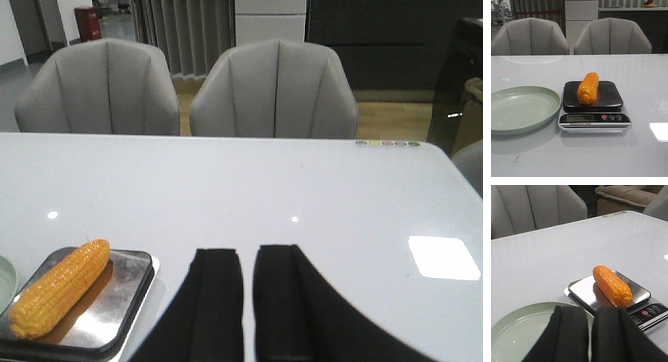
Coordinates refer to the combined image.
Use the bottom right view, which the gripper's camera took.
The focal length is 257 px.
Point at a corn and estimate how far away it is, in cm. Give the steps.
Pixel: (612, 286)
Endpoints: (603, 294), (620, 278)
Size in pixels = √((620 − 603)² + (294 − 278)²) = 23 px
True size ≈ 4.7 cm
Depth = focal length × true size ÷ size in pixels = 257 × 4.7 ÷ 23 = 52.5 cm
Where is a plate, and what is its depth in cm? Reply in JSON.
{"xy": [517, 334], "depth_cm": 46.6}
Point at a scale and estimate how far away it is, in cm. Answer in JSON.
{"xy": [582, 290], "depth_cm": 54.5}
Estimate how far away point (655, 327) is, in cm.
47.5
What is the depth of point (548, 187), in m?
1.255
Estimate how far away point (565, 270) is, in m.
0.698
